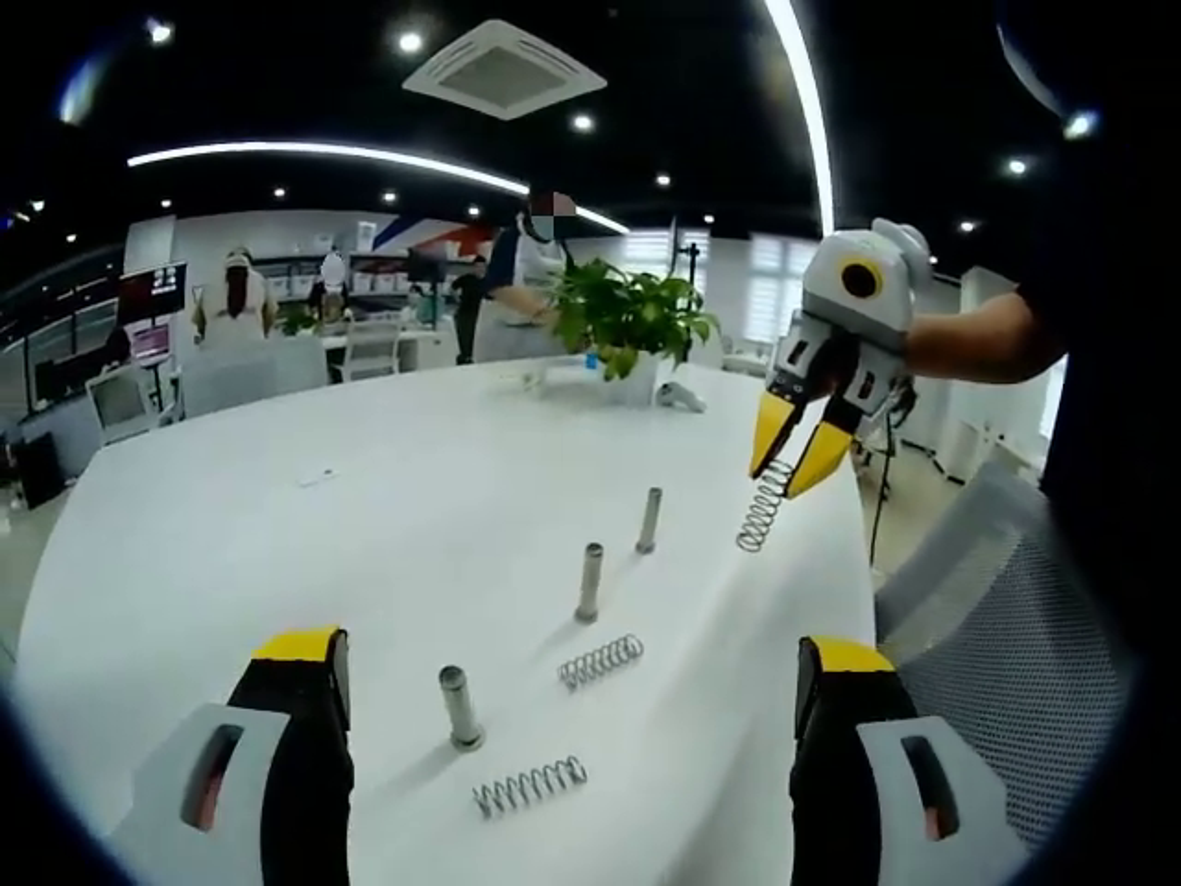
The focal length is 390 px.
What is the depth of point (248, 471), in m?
0.390
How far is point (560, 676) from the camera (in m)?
0.204
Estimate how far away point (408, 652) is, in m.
0.203
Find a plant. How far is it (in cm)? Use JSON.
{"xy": [617, 312], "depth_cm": 78.7}
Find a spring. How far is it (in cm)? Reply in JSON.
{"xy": [593, 665], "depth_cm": 21.3}
